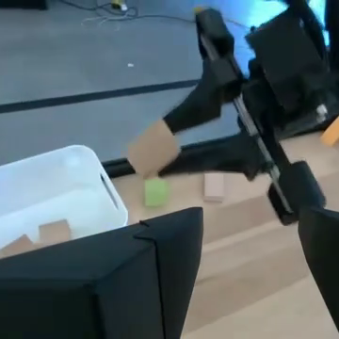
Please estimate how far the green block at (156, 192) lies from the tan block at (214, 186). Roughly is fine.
approximately 9 centimeters
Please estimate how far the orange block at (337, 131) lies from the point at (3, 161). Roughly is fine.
approximately 140 centimeters
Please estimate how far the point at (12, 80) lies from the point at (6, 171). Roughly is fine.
approximately 170 centimeters
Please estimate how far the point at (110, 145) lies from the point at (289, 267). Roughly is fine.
approximately 130 centimeters
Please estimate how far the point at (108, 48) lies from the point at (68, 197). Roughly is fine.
approximately 193 centimeters
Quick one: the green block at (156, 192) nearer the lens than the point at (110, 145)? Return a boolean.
true
